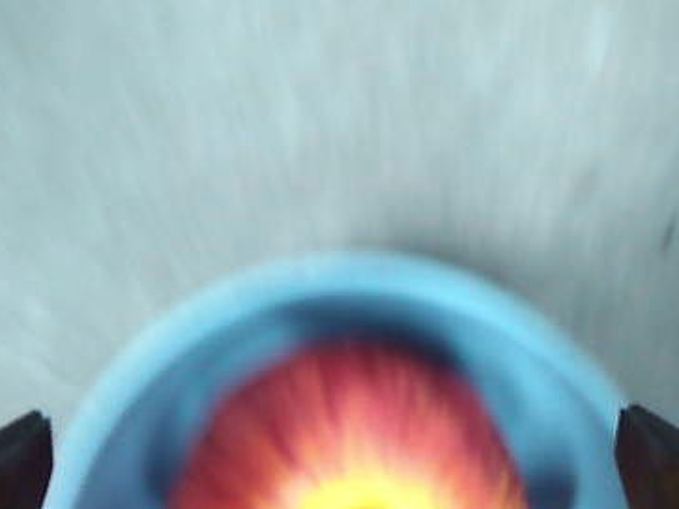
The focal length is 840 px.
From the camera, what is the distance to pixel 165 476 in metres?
0.184

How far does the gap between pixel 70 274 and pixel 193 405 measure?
67mm

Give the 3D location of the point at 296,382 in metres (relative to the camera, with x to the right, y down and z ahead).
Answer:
(-0.008, 0.023, 0.154)

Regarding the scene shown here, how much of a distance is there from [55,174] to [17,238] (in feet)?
0.066

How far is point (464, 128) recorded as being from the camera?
0.230 m

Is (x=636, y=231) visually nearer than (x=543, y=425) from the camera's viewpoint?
No

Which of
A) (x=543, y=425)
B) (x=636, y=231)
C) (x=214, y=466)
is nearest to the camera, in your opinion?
(x=214, y=466)

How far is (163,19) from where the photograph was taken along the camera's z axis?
24.0 cm

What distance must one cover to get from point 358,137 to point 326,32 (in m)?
0.032

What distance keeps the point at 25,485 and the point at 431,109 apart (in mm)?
153

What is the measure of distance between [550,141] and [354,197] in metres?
0.055

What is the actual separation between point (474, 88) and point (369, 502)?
12.5 centimetres

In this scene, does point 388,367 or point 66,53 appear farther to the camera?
point 66,53

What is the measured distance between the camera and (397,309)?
0.579 ft

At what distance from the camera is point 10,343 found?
0.738 feet

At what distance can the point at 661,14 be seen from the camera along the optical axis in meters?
0.233

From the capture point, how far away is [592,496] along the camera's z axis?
0.585ft

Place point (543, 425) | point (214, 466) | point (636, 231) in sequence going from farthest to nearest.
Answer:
1. point (636, 231)
2. point (543, 425)
3. point (214, 466)

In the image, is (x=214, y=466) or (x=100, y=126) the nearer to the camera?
(x=214, y=466)

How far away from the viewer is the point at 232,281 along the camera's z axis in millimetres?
224

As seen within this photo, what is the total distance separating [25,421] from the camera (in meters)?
0.118

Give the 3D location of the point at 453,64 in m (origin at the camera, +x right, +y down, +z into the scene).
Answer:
(0.032, -0.053, 0.233)

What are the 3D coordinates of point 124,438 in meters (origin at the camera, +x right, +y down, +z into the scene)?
(-0.043, 0.037, 0.170)
